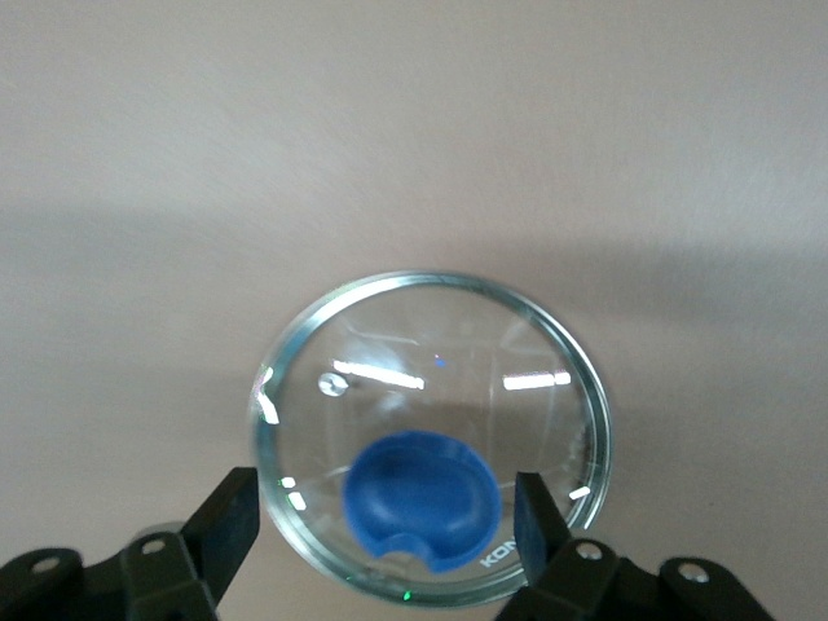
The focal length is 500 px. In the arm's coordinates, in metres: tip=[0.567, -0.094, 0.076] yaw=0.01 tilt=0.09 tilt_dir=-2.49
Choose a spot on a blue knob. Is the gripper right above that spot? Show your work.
Blue knob: at (423, 497)
Spot straight below the gripper: (396, 470)
Error right in the picture ≈ 0.010 m
Error up in the picture ≈ -0.011 m
Picture right, in the arm's axes = (cos(yaw), sin(yaw)) = (cos(0.01), sin(0.01)) = (1.000, 0.010)
Picture up, in the arm's axes = (-sin(yaw), cos(yaw)) = (-0.010, 1.000)
Move = error right · picture right + error up · picture up = 0.010 · (1.000, 0.010) + (-0.011) · (-0.010, 1.000) = (0.010, -0.011) m
Goal = tip + move = (0.567, -0.094) + (0.010, -0.011) = (0.577, -0.105) m
Length of the move = √(0.010² + (-0.011)²) = 0.015 m
Lined up (within 0.02 m)? 0.015 < 0.02, so yes
